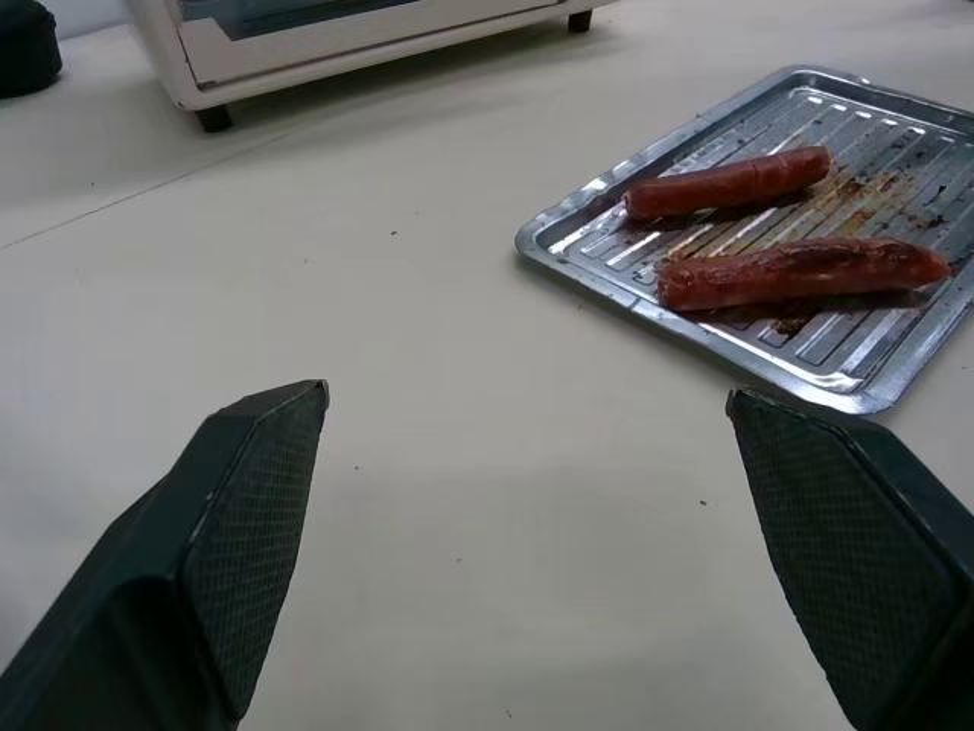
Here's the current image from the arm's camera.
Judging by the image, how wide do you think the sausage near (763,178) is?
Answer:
roughly 16 mm
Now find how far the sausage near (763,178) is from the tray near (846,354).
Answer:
roughly 93 mm
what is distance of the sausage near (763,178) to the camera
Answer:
roughly 242 mm
